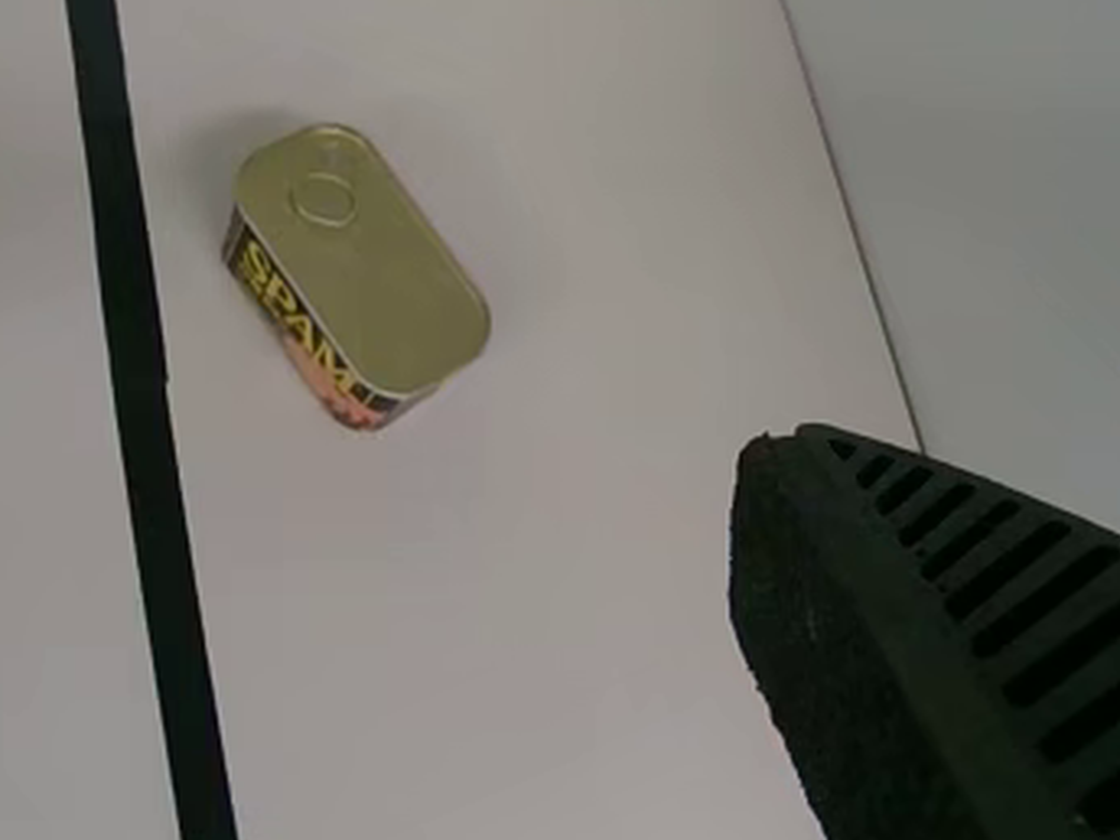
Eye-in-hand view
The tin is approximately 6 cm in width.
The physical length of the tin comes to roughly 10 cm.
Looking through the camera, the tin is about 43 cm away.
